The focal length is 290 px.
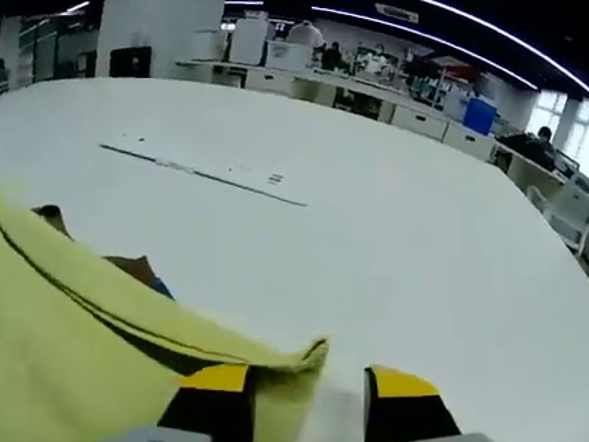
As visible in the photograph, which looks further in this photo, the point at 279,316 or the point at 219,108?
the point at 219,108

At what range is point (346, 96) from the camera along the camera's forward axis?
4.297 m

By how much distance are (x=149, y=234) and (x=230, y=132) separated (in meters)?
0.271

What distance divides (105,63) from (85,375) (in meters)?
3.232

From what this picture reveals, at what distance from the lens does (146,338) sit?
112 mm

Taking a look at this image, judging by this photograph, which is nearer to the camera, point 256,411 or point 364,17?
point 256,411

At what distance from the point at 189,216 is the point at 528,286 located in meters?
0.323

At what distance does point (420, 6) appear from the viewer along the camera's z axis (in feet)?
13.422

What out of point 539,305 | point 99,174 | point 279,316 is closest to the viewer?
point 279,316

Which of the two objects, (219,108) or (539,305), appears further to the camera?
(219,108)

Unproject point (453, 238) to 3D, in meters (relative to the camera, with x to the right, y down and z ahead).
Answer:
(0.163, 0.017, 0.265)

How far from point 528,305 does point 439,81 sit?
5899 mm

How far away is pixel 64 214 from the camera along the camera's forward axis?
0.185 m

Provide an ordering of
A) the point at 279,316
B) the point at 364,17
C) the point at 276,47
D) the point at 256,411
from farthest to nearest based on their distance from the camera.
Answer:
the point at 364,17, the point at 276,47, the point at 279,316, the point at 256,411

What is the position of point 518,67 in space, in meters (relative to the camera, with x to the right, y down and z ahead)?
(4.665, -3.319, 4.059)

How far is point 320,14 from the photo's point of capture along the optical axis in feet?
16.366

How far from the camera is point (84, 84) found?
798 mm

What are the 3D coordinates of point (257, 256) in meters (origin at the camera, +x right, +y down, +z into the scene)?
(-0.025, 0.024, 0.192)

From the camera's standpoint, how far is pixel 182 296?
14.9 centimetres

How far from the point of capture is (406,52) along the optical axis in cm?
489.0

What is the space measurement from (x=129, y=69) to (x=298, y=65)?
151.1 centimetres

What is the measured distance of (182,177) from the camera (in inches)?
10.61

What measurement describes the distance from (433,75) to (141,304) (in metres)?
6.160
